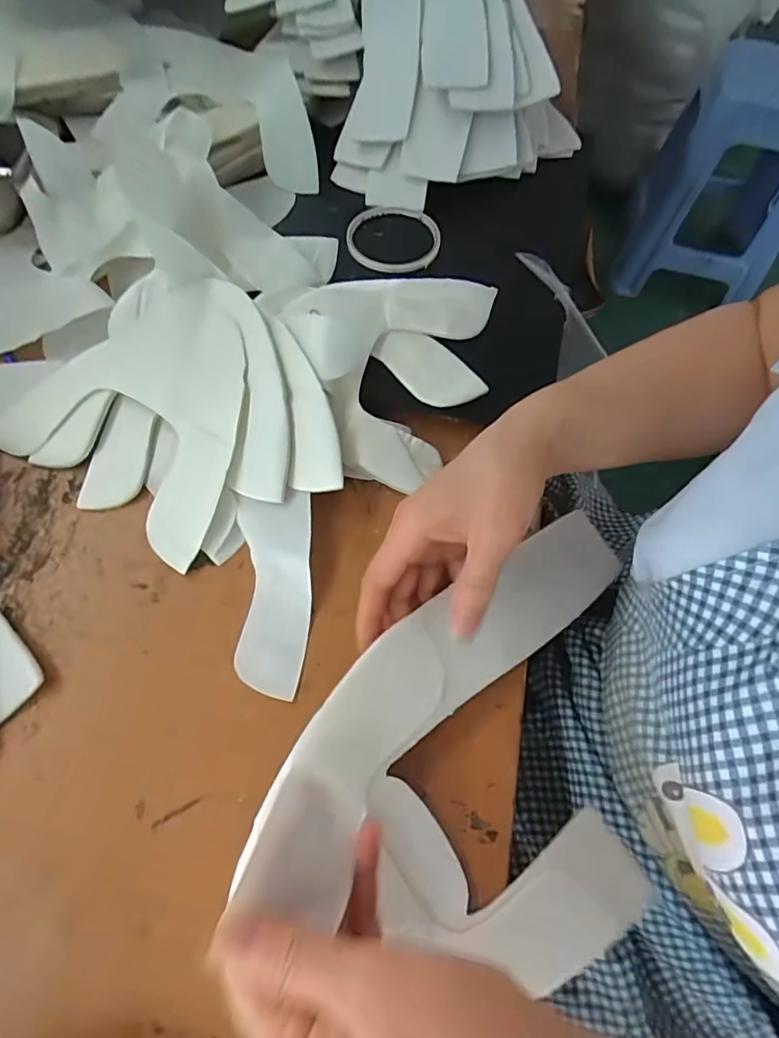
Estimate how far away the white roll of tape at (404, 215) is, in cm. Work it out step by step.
Opposite edges: (345, 241), (441, 241)
Physical size ≈ 8.7 cm
Apparent size = 441 − 345 = 96 px
Focal length ≈ 530 px
Distance = focal length × physical size / apparent size = 530 × 8.7 / 96 = 48.0 cm
